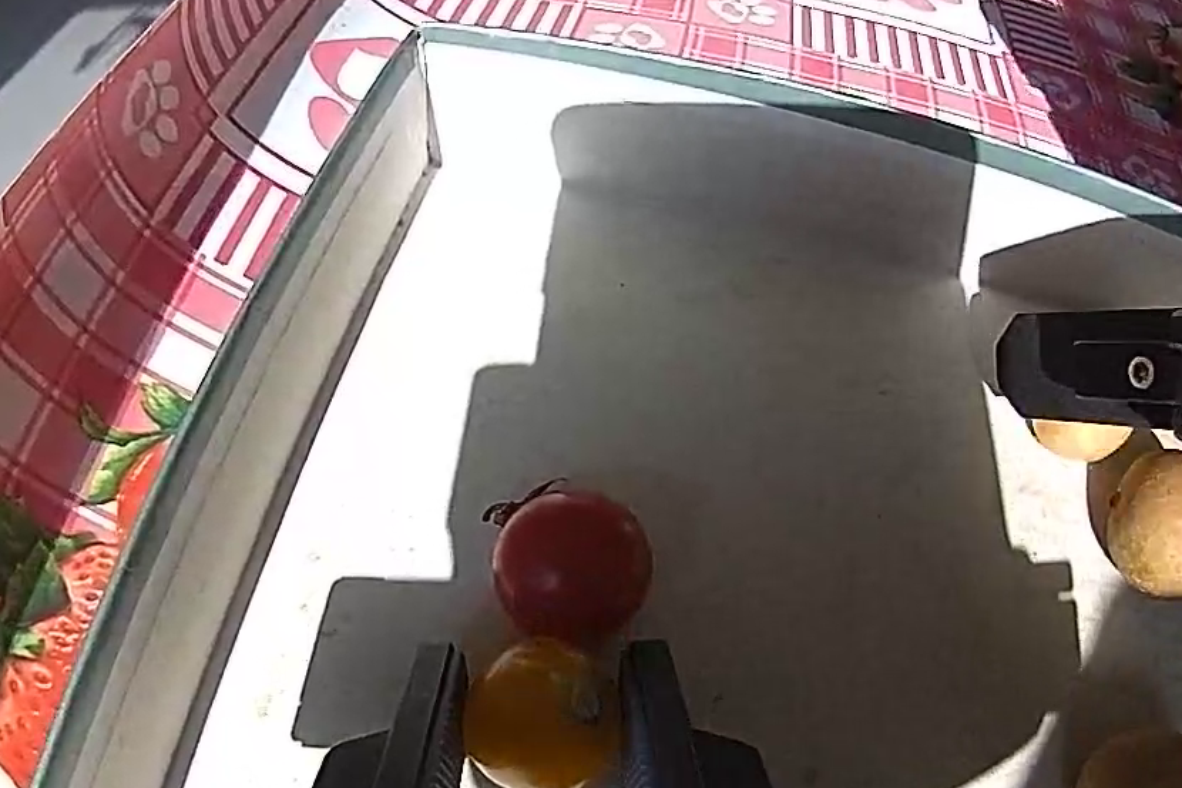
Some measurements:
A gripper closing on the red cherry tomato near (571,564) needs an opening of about 1 in.
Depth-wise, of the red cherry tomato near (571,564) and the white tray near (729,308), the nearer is the red cherry tomato.
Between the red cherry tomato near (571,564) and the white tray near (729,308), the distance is 3 in.
